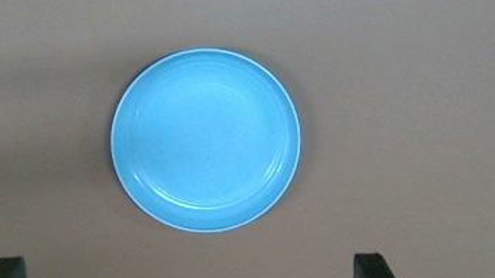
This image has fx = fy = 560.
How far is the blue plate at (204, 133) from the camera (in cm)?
58.7
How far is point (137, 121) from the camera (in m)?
0.59
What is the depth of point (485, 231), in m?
0.63
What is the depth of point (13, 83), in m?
0.59
